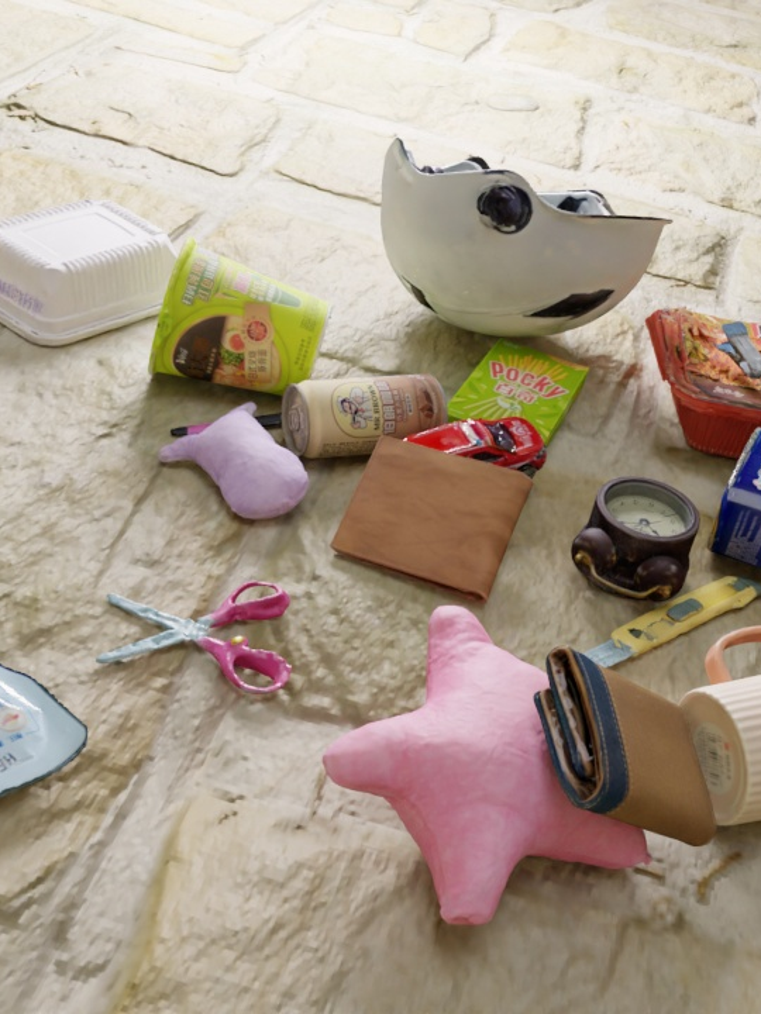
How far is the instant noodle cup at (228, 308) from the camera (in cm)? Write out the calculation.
Edges: (162, 302), (318, 350)
Real size ~ 12.8 cm
Apparent size = sqrt((318 - 162)**2 + (350 - 302)**2) = 163 px
Focal length ~ 1290 px
Depth = focal length * real size / apparent size = 1290 * 12.8 / 163 = 101.3 cm
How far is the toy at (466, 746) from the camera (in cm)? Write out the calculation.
Edges: (436, 607), (644, 864)
Real size ~ 17.8 cm
Apparent size = sqrt((644 - 436)**2 + (864 - 607)**2) = 331 px
Depth = focal length * real size / apparent size = 1290 * 17.8 / 331 = 69.4 cm
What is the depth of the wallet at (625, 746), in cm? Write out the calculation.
Edges: (536, 706), (711, 800)
Real size ~ 10.6 cm
Apparent size = sqrt((711 - 536)**2 + (800 - 706)**2) = 199 px
Depth = focal length * real size / apparent size = 1290 * 10.6 / 199 = 68.7 cm
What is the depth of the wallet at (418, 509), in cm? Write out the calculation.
Edges: (354, 489), (510, 540)
Real size ~ 11.3 cm
Apparent size = sqrt((510 - 354)**2 + (540 - 489)**2) = 164 px
Depth = focal length * real size / apparent size = 1290 * 11.3 / 164 = 88.9 cm
